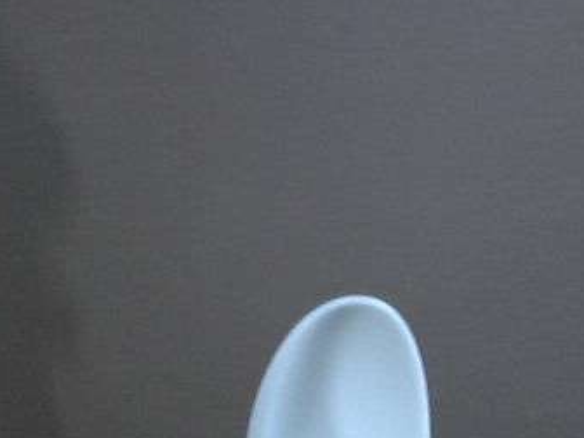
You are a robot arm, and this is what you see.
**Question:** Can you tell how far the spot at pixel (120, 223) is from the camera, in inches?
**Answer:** Somewhere near 10.1 inches.

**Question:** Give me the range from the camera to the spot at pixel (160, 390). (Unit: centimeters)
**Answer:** Around 26.4 centimeters.

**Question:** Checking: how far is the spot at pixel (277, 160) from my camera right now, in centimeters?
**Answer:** That's 26.1 centimeters.

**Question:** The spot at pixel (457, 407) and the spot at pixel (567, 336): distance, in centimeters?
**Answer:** Straight line: 4.6 centimeters.

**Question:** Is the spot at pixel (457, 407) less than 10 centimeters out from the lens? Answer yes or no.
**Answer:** No.

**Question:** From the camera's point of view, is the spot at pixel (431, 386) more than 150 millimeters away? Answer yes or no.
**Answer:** Yes.

